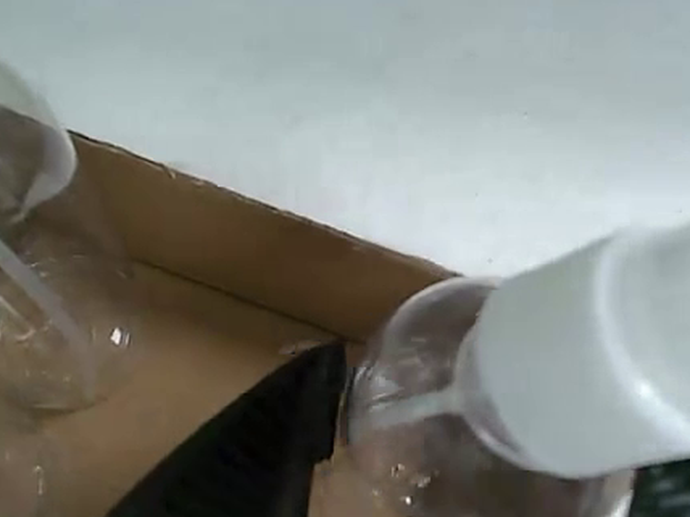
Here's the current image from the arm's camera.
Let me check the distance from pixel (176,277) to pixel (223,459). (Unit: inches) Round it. 4in
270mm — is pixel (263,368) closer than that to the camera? Yep
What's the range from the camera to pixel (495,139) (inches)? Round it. 9in
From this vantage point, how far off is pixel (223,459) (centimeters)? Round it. 10cm
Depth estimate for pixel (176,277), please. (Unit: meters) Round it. 0.20m
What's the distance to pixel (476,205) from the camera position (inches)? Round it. 8in
